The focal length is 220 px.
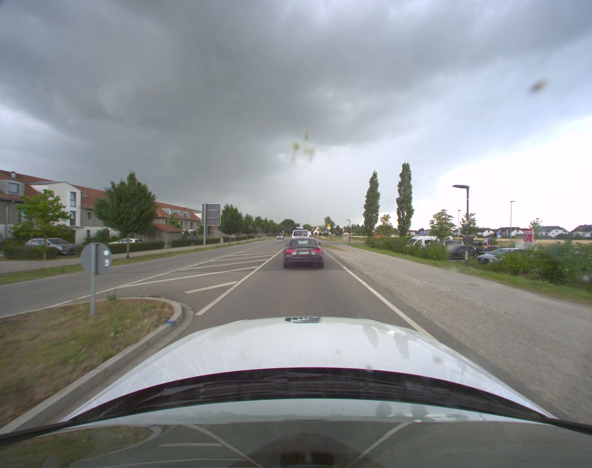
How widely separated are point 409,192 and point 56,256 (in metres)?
53.0

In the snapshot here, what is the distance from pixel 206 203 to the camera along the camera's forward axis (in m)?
28.9

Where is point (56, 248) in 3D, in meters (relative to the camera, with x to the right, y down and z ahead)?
(-21.76, 1.35, 19.81)

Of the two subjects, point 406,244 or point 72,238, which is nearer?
point 406,244

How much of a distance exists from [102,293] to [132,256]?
18.4m

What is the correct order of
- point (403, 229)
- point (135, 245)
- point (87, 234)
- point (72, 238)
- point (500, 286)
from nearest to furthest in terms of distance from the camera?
point (500, 286)
point (135, 245)
point (72, 238)
point (87, 234)
point (403, 229)

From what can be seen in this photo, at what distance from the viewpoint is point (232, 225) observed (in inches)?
1572

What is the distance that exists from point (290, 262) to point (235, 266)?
3.22 metres

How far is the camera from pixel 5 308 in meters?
4.78

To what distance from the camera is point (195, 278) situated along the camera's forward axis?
7843 mm

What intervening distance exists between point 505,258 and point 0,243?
1644 inches

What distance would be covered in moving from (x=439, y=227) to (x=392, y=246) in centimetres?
690

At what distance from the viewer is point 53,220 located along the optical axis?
18.3 meters

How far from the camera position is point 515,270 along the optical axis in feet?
37.7

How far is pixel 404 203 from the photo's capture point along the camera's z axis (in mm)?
47099

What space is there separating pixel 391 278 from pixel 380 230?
27393 mm

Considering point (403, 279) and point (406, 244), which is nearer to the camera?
point (403, 279)

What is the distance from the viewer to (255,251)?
20597mm

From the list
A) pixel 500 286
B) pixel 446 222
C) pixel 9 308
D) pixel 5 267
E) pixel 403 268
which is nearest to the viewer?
pixel 9 308

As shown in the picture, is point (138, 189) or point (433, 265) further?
point (138, 189)

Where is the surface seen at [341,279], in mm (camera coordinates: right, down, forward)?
(1347, 1504, 7258)

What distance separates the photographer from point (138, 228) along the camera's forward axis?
1778 centimetres

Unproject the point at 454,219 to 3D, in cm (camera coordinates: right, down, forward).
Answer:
(1375, -113, 1976)
